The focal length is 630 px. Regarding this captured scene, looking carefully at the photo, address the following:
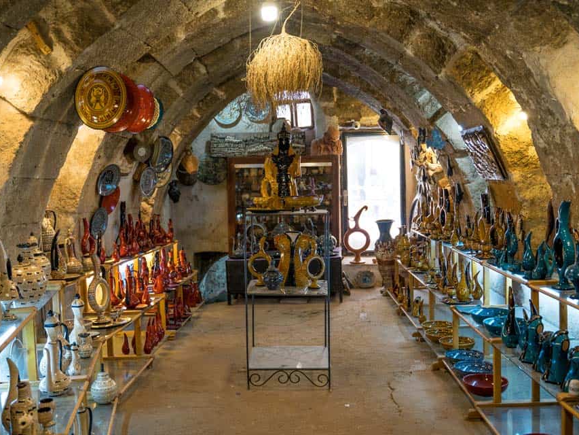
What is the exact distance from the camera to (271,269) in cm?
532

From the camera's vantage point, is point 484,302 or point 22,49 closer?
point 22,49

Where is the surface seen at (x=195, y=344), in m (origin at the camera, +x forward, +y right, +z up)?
(6.58, -0.98, -1.33)

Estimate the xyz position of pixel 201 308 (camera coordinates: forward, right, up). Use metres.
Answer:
(8.49, -1.19, -1.24)

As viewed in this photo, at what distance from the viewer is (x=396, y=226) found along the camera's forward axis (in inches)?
414

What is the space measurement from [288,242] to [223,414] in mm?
1547

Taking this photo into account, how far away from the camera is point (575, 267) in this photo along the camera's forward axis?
3319 millimetres

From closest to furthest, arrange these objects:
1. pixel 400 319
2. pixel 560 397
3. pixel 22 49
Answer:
1. pixel 560 397
2. pixel 22 49
3. pixel 400 319

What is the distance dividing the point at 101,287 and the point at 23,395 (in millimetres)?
2420

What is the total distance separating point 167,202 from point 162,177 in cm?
197

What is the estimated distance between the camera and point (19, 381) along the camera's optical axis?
2.63 metres

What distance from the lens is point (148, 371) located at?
18.5 ft

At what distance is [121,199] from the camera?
6716 millimetres

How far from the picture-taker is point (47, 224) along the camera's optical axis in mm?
4509

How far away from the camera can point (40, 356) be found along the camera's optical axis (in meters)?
3.71

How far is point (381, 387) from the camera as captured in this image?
201 inches

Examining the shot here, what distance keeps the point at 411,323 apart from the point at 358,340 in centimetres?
93

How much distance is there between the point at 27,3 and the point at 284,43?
79.3 inches

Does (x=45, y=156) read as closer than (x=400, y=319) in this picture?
Yes

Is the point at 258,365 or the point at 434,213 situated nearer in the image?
the point at 258,365

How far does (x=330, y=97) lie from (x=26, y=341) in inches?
300

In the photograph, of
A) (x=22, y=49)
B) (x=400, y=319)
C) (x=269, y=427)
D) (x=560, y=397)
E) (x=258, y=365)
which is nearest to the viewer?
(x=560, y=397)

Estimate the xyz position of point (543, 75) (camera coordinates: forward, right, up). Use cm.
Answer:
(359, 145, 81)
